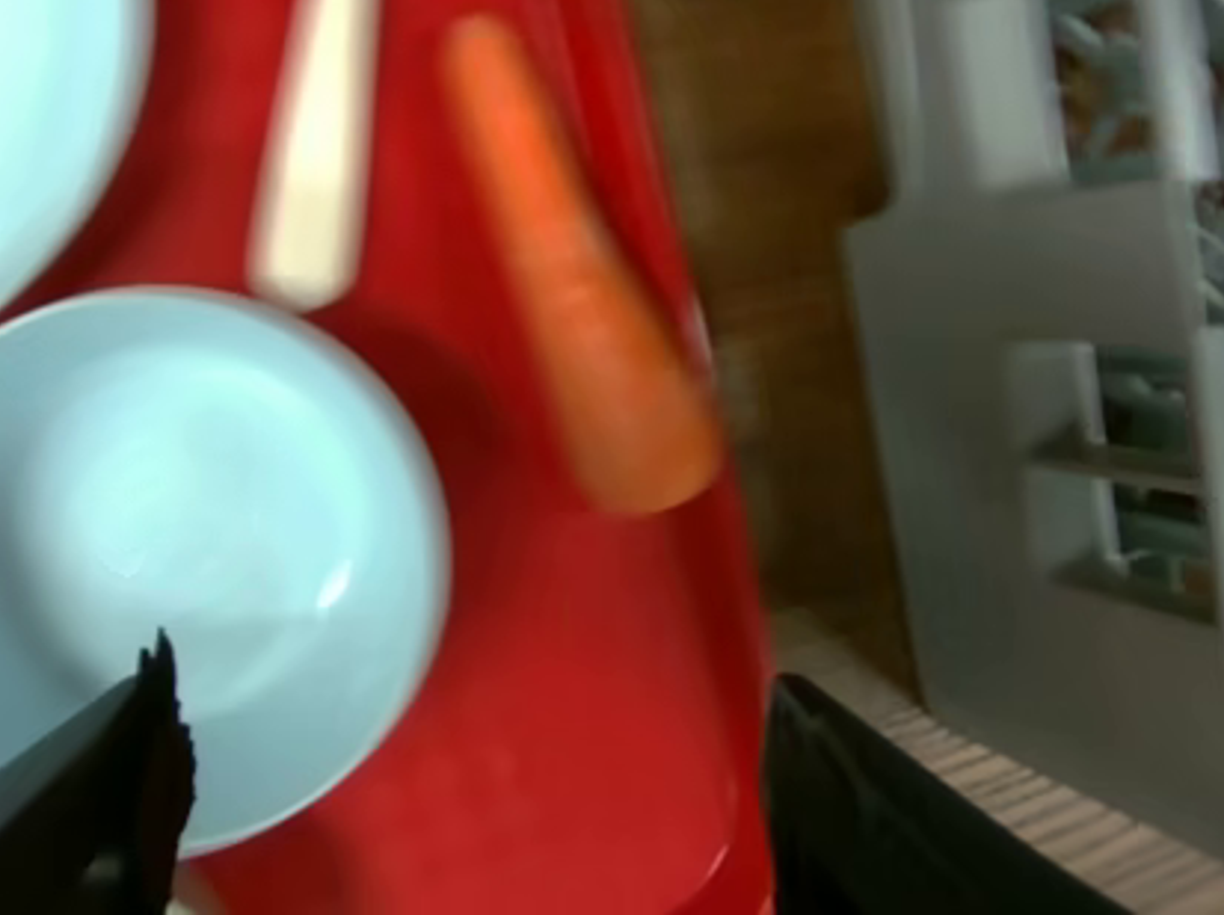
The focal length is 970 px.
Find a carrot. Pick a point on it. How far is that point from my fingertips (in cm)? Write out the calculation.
Where the fingertips would meet: pixel (466, 724), depth ≈ 9.5 cm
Carrot: pixel (635, 416), depth ≈ 23.4 cm
Ahead = object depth - fingertip depth = 23.4 - 9.5 = 13.9 cm
Right of the fingertips ≈ 4.0 cm
Down from the fingertips ≈ -2.6 cm
Total distance = √(ahead² + right² + down²) = √(13.9² + 4.0² + (-2.6)²) = 14.7 cm
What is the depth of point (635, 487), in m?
0.238
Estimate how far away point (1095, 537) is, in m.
0.232
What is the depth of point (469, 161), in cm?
24.4
